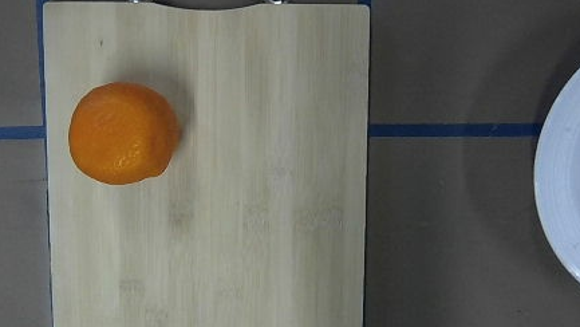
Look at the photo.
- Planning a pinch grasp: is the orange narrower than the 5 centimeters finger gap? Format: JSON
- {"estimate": false}
